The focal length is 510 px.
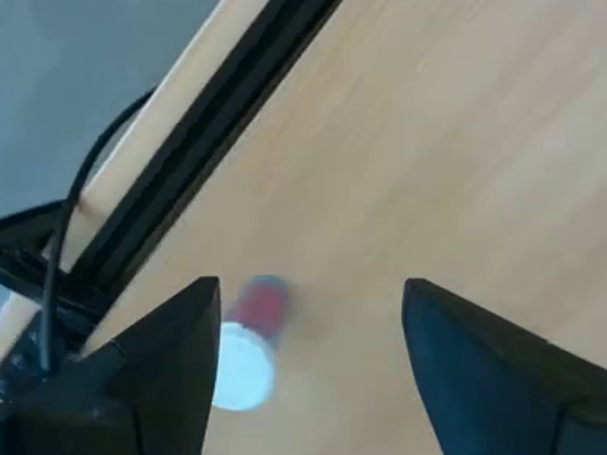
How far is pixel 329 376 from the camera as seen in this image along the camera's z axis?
0.747 ft

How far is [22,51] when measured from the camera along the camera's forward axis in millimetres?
1039

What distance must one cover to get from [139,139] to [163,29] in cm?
82.8

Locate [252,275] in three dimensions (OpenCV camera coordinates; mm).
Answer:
(-22, 21, 221)

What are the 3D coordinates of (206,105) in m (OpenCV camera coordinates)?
(-0.045, -0.057, 0.233)

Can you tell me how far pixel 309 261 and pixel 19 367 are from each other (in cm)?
18.4

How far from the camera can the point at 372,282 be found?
215mm

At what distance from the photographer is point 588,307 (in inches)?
8.13

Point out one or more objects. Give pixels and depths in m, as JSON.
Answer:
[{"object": "single tiny red white-capped bottle", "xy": [250, 335], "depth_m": 0.160}]

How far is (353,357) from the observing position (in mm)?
224

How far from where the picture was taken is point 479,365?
3.03 inches

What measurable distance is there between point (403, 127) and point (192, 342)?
0.142 meters

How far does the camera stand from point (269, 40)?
0.226 metres

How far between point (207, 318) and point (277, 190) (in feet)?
0.415

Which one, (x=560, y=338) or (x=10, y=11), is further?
(x=10, y=11)

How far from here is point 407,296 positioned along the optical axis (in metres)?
0.106

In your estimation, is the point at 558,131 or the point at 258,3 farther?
the point at 258,3
